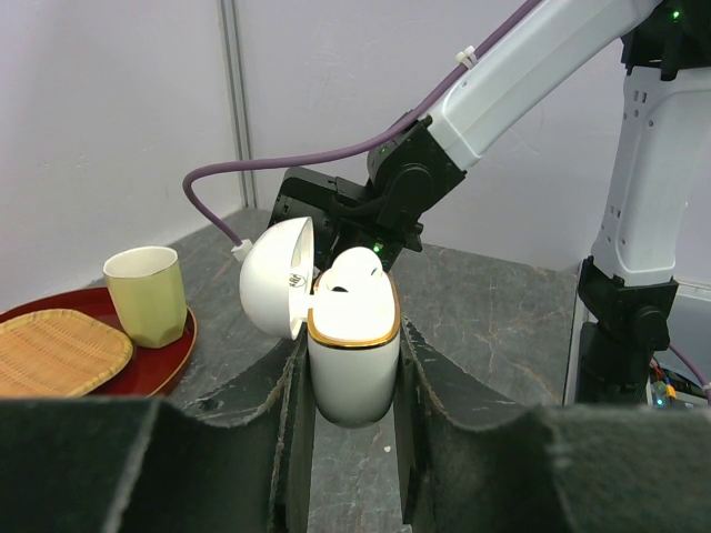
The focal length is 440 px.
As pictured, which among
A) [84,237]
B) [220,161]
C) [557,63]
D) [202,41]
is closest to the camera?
[557,63]

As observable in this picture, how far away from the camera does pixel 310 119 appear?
881 millimetres

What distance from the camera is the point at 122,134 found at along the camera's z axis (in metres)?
0.728

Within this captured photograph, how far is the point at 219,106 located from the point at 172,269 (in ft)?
1.713

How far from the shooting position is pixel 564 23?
0.999ft

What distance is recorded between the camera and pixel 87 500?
3.0 centimetres

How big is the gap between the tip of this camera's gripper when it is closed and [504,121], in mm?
252

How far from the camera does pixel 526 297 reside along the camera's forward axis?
0.673 meters

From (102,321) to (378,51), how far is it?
24.48 inches

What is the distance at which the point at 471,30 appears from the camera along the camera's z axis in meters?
0.687

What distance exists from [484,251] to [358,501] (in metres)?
0.564

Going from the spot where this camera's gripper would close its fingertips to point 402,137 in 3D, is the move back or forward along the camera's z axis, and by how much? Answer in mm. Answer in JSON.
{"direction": "forward", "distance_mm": 187}

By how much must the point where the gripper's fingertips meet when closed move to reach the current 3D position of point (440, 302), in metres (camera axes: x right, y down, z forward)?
(0.120, 0.033, 0.509)

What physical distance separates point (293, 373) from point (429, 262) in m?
0.688

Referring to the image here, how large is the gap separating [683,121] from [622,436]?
41.7 cm

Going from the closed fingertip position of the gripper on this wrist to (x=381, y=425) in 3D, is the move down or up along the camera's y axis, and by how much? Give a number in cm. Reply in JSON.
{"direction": "down", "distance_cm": 14.5}

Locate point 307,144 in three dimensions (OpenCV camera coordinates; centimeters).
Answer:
(-11.4, -25.9, 90.9)

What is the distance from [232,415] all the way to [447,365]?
0.051 metres

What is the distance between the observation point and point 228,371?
1.705ft

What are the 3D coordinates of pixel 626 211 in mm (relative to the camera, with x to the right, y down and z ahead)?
(243, -53, 397)

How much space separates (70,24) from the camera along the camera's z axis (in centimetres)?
61.9

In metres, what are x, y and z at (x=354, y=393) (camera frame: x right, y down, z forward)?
(-0.002, 0.028, 0.099)

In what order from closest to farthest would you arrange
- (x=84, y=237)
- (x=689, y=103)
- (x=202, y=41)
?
(x=689, y=103) < (x=84, y=237) < (x=202, y=41)

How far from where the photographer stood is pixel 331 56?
31.75 inches

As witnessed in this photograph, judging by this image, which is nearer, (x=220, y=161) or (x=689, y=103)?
(x=689, y=103)

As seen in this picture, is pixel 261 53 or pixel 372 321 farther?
pixel 261 53

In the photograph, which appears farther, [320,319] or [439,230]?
[439,230]
